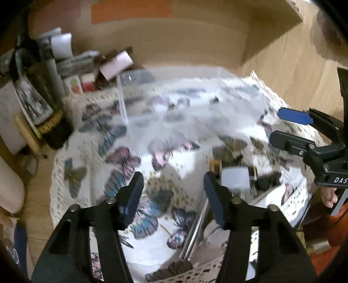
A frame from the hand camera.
I need the depth offset of the spot at (x=270, y=188) relative to the metal rod at (x=195, y=231), please.
=> 3.6 cm.
If I drew a straight line from the metal rod at (x=195, y=231) to the spot at (x=205, y=88), how long would it be?
=> 35.0 cm.
At what distance from the camera does the spot at (x=205, y=88) appear?
=> 35.8 cm.
What's the straight distance from the spot at (x=201, y=47) over to the spot at (x=154, y=85)?
=> 22.0 cm.
Estimate how far from the lens the spot at (x=213, y=203) is.
=> 8.6 cm.
As seen in the photo, which lies farther from the camera: the spot at (x=268, y=176) or the spot at (x=154, y=85)?
=> The spot at (x=154, y=85).
Any idea how far the spot at (x=165, y=33) is from the spot at (x=268, y=176)?
=> 41.2 cm.
